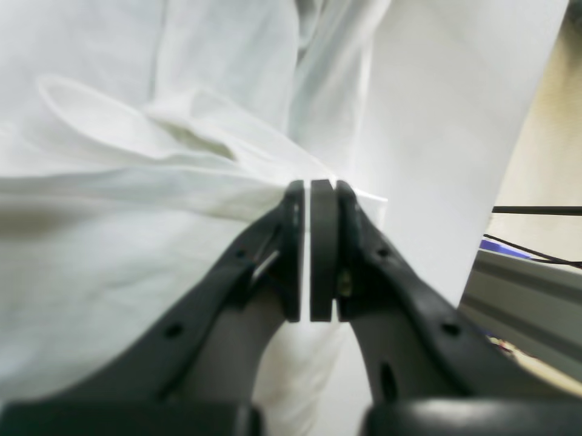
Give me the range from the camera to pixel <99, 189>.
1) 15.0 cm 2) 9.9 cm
1
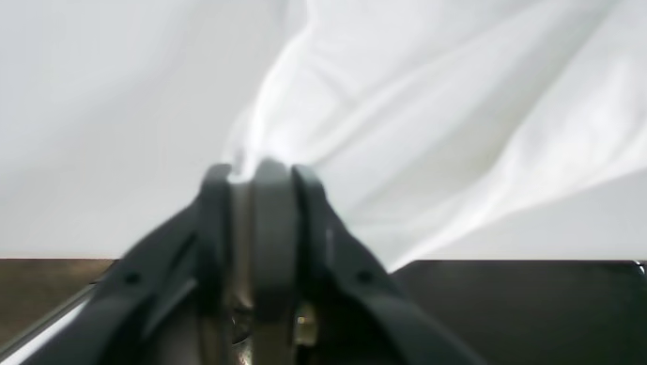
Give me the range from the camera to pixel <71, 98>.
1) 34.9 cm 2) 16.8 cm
2
